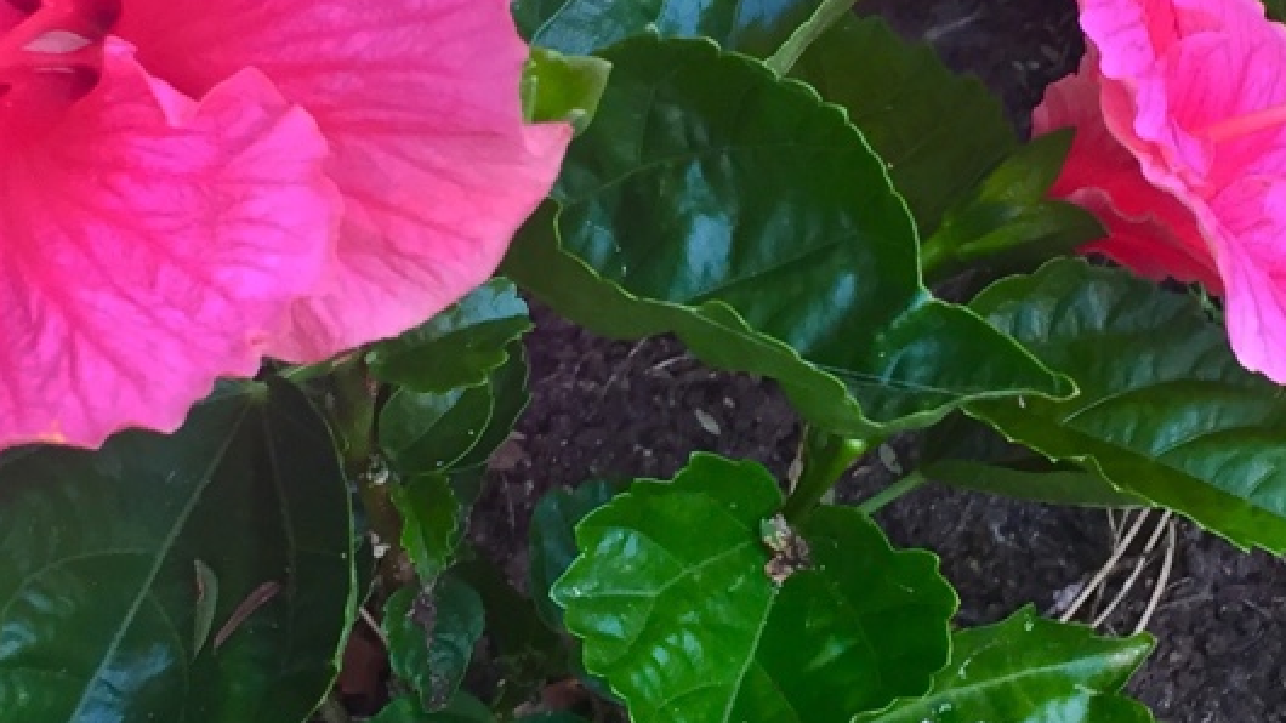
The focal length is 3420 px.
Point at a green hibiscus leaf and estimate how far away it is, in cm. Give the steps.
Position in the image: (760, 246)
Edge pixels: (583, 139), (1061, 391)
Size in pixels = sqrt((1061 - 583)^2 + (391 - 139)^2) = 540 px
Physical size: about 6.8 cm
Depth = focal length * physical size / size in pixels = 3420 * 6.8 / 540 = 43.1 cm
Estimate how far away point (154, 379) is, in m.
0.350
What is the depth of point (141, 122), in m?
0.373
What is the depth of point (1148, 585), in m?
0.610
